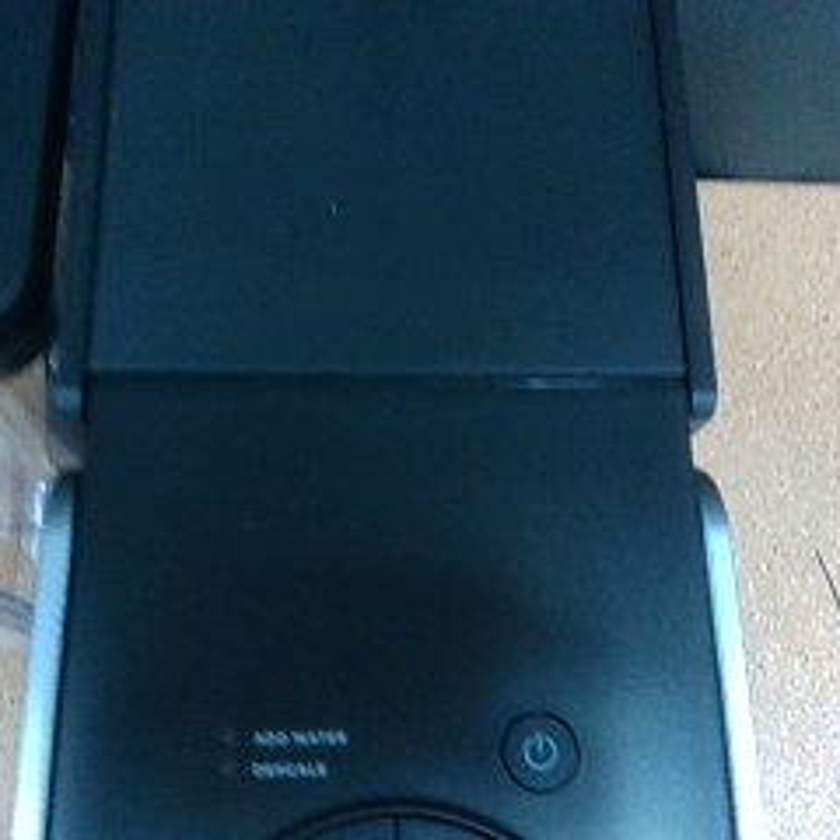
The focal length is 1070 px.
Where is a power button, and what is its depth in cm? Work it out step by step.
Location: (537, 750)
Edges: (513, 725), (568, 779)
Size in the image = √((568 − 513)² + (779 − 725)²) = 77 px
Actual size ≈ 1.2 cm
Distance = focal length × actual size ÷ size in the image = 1070 × 1.2 ÷ 77 = 16.7 cm
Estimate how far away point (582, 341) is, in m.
0.20
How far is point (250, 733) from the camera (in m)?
0.17
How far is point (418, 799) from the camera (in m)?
0.17
